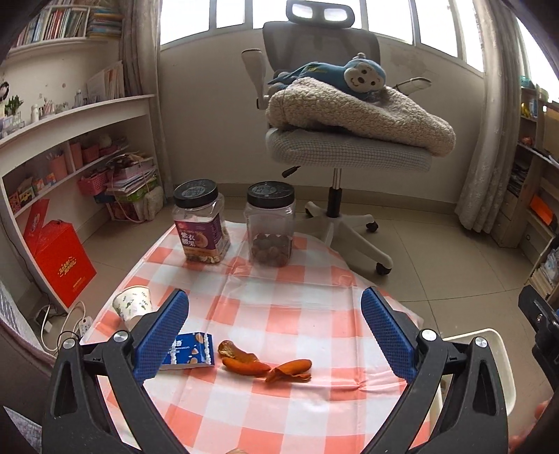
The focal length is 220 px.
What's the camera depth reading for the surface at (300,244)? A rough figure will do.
53 cm

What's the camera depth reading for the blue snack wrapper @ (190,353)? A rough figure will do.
27 cm

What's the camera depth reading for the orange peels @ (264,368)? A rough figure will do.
27 cm

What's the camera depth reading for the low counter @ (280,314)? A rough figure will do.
36 cm

